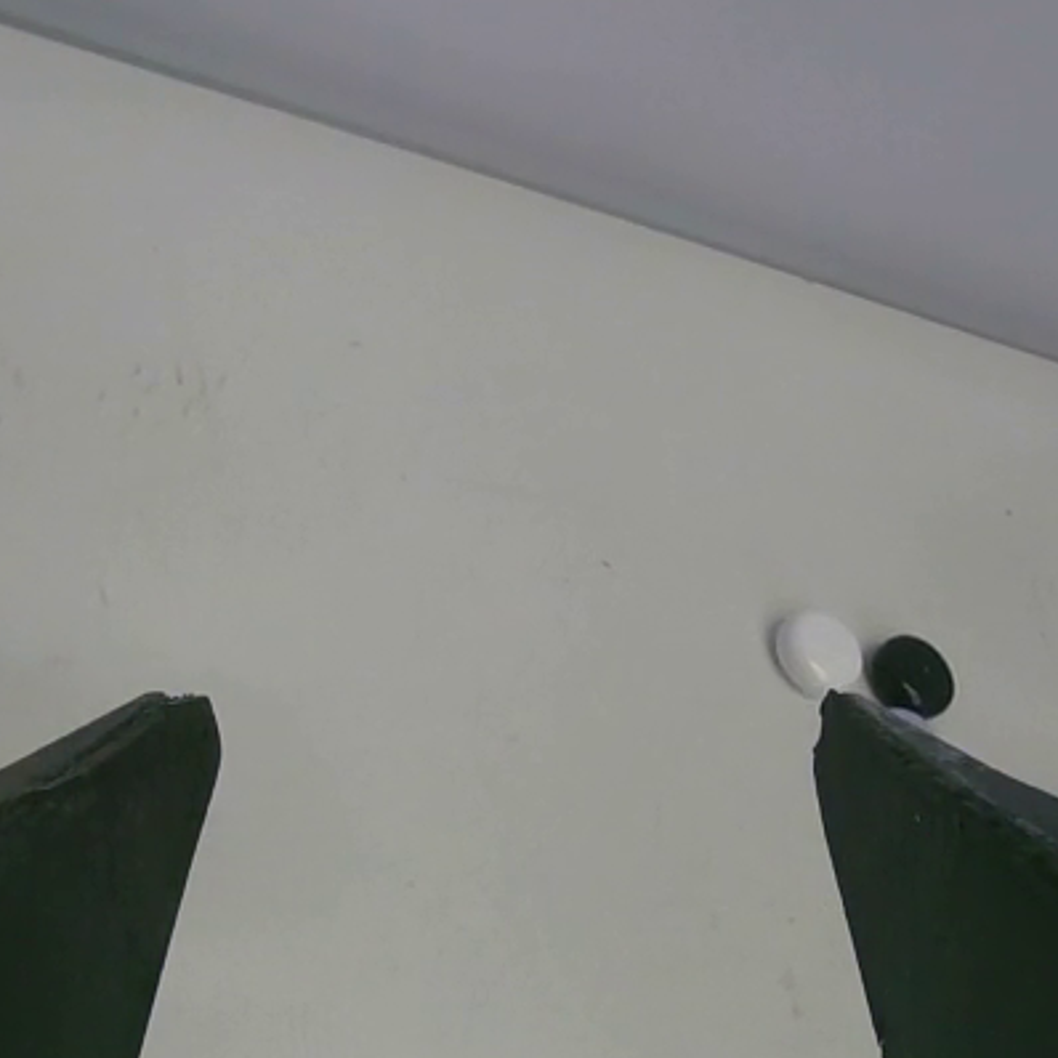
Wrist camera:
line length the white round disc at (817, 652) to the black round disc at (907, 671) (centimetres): 6
